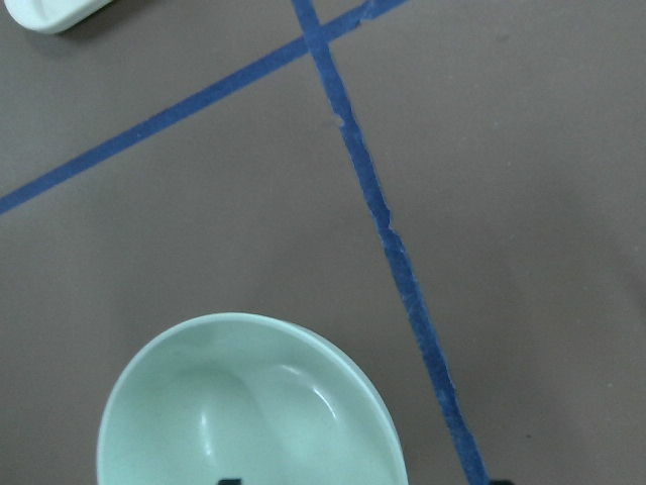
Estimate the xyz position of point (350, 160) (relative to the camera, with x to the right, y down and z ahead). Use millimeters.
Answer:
(13, -40, 232)

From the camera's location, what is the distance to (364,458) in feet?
0.71

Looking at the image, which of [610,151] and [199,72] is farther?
[199,72]

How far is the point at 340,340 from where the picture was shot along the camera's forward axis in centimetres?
23.2

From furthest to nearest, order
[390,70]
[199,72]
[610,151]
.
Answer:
[199,72] > [390,70] > [610,151]

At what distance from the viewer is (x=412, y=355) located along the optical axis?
0.22 metres

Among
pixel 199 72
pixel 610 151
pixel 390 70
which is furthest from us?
pixel 199 72

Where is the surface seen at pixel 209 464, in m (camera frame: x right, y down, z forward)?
(-0.058, 0.113, 0.237)

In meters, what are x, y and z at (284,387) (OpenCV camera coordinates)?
(-0.020, 0.073, 0.231)

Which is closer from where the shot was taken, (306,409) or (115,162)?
(306,409)

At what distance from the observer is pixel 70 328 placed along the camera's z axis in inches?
11.01

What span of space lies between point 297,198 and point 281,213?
1.2 centimetres

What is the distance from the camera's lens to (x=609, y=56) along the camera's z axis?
0.656 ft

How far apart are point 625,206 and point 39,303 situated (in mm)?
320

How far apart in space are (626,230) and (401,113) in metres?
0.11

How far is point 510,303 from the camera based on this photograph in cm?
21.0

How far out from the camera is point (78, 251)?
0.915 feet

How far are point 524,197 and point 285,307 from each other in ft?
0.41

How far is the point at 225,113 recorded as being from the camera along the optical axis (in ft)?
0.83

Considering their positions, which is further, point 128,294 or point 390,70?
point 128,294

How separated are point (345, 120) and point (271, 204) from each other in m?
0.06

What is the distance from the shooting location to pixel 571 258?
203 mm

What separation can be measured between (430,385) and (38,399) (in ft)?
0.78
